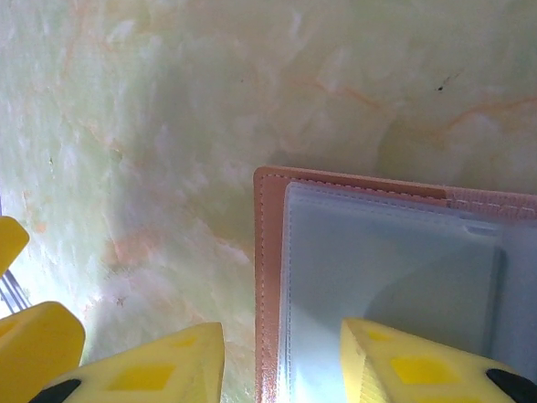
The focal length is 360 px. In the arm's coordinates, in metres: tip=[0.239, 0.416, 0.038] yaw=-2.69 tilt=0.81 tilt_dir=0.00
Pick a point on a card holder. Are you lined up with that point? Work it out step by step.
Card holder: pixel (459, 279)
Spot straight below the gripper: (314, 317)
Gap right in the image ~ 0.037 m
Gap up in the image ~ 0.020 m
Image right, in the arm's axes = (cos(yaw), sin(yaw)) = (cos(-2.69), sin(-2.69)) = (-0.900, -0.436)
Image up, in the arm's axes = (-sin(yaw), cos(yaw)) = (0.436, -0.900)
Move = gap right * image right + gap up * image up = 0.037 * (-0.900, -0.436) + 0.020 * (0.436, -0.900) = (-0.025, -0.034) m
Target = tip + move = (0.239, 0.416) + (-0.025, -0.034) = (0.214, 0.382) m
Distance to move = sqrt((-0.025)**2 + (-0.034)**2) = 0.042 m
Lined up (within 0.02 m)? 0.042 >= 0.02, so no
